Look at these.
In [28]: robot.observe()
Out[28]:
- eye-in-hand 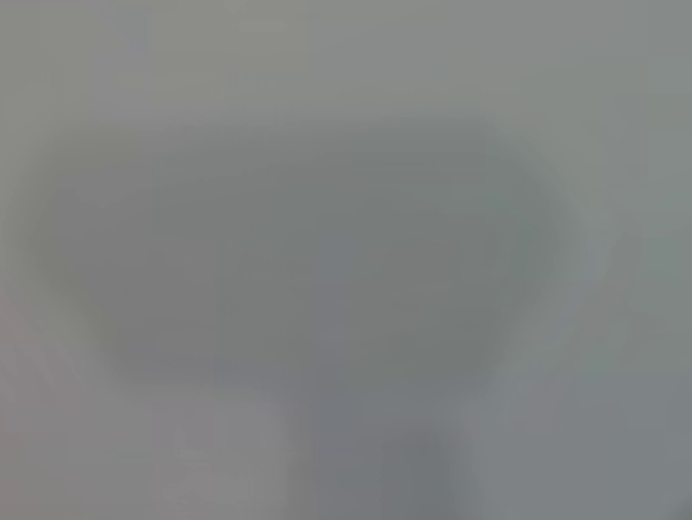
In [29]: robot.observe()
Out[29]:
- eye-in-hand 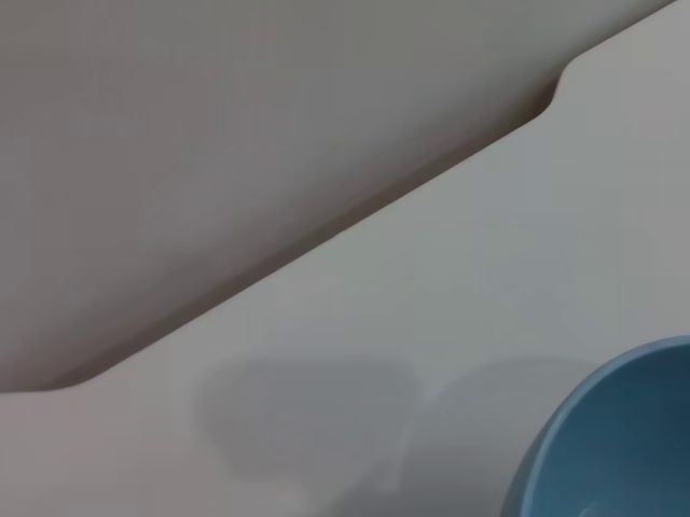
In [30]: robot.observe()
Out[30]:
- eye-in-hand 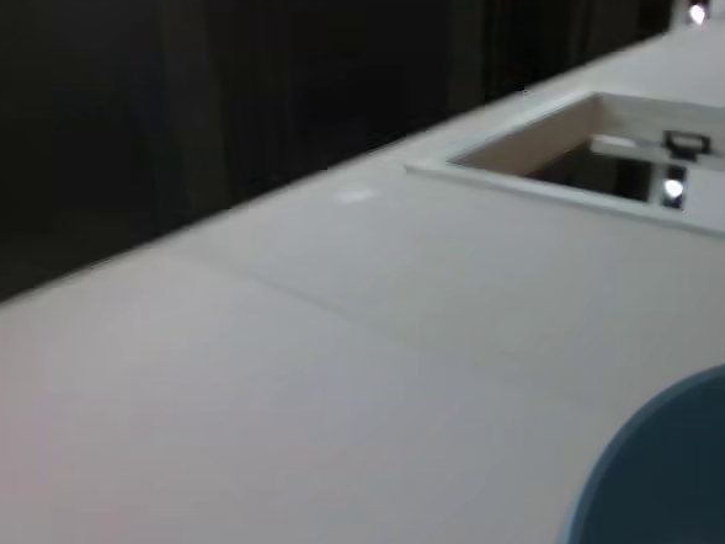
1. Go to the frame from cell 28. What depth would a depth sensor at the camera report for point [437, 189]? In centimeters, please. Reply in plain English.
31.5 centimetres or so.
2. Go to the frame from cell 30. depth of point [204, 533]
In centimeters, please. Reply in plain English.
The depth is 67.6 centimetres.
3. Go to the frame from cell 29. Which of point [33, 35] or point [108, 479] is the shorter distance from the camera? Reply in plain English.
It looks like point [33, 35] is nearer.
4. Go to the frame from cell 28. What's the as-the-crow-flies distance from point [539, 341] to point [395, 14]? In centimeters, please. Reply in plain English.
Somewhere around 7.8 centimetres.
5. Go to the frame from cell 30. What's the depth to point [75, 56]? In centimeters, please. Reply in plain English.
Roughly 228.9 centimetres from the viewpoint.
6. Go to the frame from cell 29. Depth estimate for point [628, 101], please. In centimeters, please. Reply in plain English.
Looks like 40.7 centimetres.
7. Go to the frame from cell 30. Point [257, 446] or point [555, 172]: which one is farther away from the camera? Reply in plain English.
Point [555, 172] is further.
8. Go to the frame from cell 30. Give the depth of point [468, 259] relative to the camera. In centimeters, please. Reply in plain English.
It's 118.5 centimetres away.
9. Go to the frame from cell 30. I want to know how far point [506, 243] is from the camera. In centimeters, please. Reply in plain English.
It's about 123.9 centimetres away.
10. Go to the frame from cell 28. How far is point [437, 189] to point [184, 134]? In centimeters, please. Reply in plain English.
Somewhere around 5.2 centimetres.
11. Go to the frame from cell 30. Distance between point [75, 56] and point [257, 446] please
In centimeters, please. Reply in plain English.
Around 188.5 centimetres.
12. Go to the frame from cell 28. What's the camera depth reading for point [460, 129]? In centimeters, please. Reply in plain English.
Somewhere near 32.0 centimetres.
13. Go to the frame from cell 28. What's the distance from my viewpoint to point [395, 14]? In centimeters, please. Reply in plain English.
Its depth is about 33.1 centimetres.
